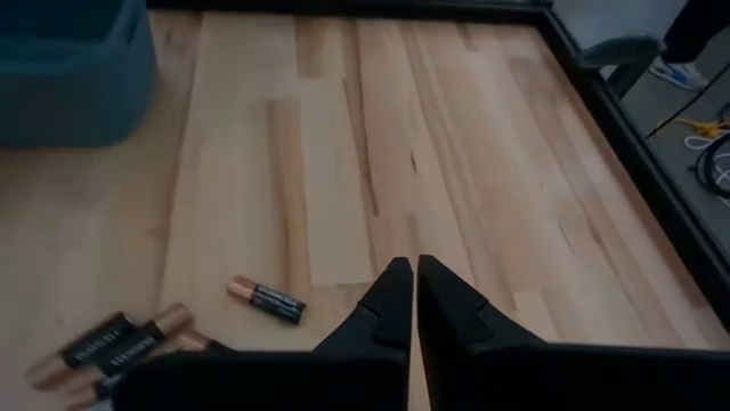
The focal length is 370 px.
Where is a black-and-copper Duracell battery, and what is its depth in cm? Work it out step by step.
Position in the image: (262, 297)
Edge pixels: (230, 282), (301, 314)
Size in pixels = sqrt((301 - 230)**2 + (314 - 282)**2) = 78 px
Actual size ~ 4.7 cm
Depth = focal length * actual size / size in pixels = 370 * 4.7 / 78 = 22.3 cm
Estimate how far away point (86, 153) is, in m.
0.275
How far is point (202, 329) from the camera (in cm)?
22.1
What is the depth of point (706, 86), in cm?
195.4
